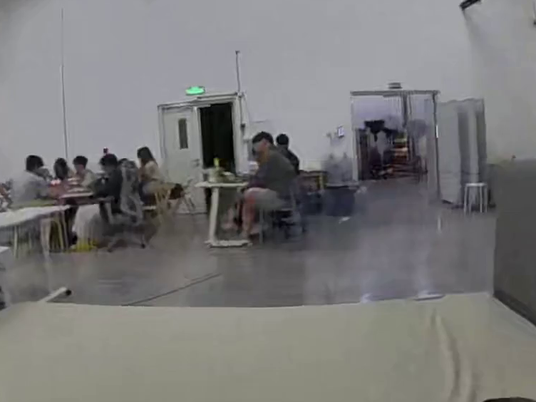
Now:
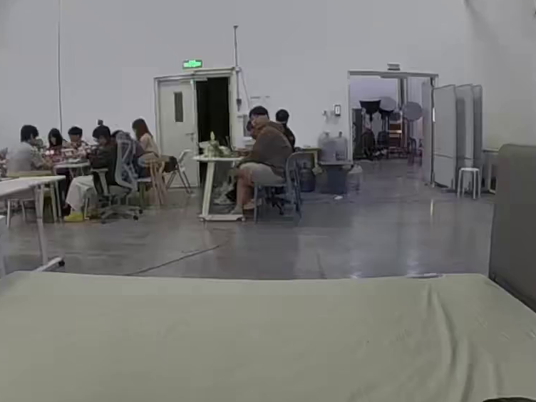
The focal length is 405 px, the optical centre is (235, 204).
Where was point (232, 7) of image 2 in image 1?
[232, 33]
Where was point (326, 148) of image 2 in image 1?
[331, 170]
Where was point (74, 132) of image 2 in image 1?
[79, 161]
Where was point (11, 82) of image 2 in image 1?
[16, 112]
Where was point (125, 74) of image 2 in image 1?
[129, 102]
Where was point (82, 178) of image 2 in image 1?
[88, 207]
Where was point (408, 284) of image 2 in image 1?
[412, 306]
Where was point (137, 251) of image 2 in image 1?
[144, 279]
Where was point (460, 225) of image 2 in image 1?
[466, 242]
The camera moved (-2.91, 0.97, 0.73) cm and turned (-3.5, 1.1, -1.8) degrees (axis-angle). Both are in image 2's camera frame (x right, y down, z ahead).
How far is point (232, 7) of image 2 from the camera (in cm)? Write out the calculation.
Match in image 1: (232, 33)
Lens distortion: too large to triangulate
Depth by eye ≈ 672.5 cm
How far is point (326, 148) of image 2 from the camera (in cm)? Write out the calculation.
Match in image 1: (331, 170)
Lens distortion: small
With the camera's turn undone = (331, 170) rotated by (3.5, -1.1, 1.8) degrees = (325, 148)
Disparity in x = 325 - 326 = -1 px, too small to triangulate
Depth by eye ≈ 653.3 cm
